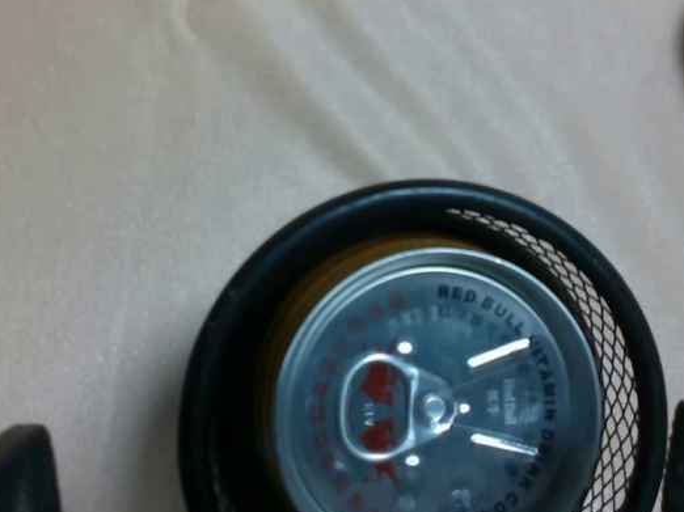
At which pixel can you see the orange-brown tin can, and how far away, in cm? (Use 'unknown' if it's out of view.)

(433, 405), 14.3 centimeters

